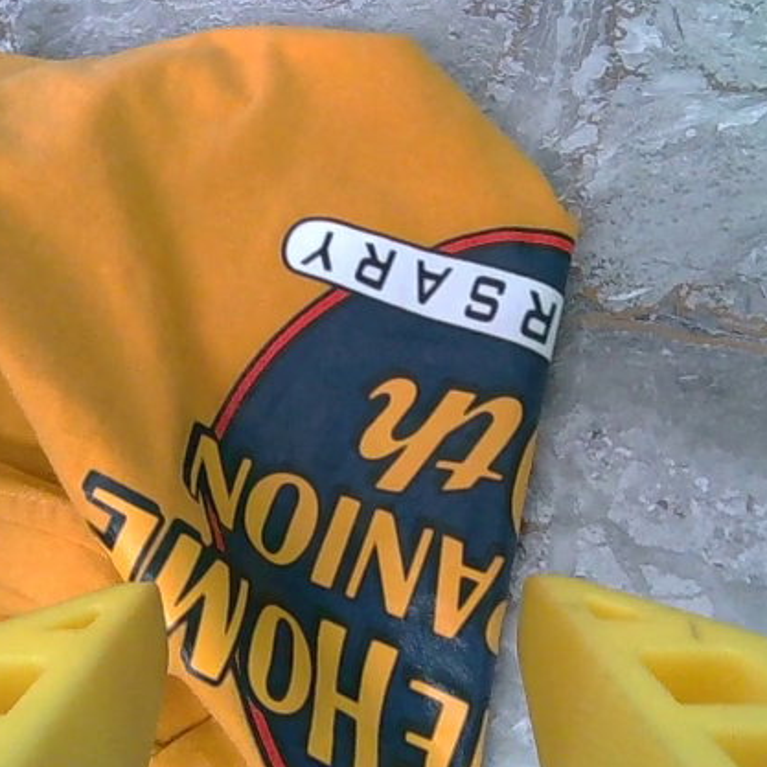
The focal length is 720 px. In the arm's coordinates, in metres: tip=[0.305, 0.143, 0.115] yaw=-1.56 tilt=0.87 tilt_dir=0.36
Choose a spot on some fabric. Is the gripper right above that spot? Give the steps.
Fabric: at (192, 313)
Where the gripper would land: (480, 610)
Error right in the picture: about -0.062 m
Error up in the picture: about 0.074 m
Picture right, in the arm's axes = (cos(yaw), sin(yaw)) = (cos(-1.56), sin(-1.56)) = (0.011, -1.000)
Picture up, in the arm's axes = (-sin(yaw), cos(yaw)) = (1.000, 0.011)
Move = error right * picture right + error up * picture up = -0.062 * (0.011, -1.000) + 0.074 * (1.000, 0.011) = (0.073, 0.063) m
Target = tip + move = (0.305, 0.143) + (0.073, 0.063) = (0.378, 0.206) m
Distance to move = sqrt(0.073^2 + 0.063^2) = 0.096 m
Lined up (within 0.02 m)? 0.096 >= 0.02, so no
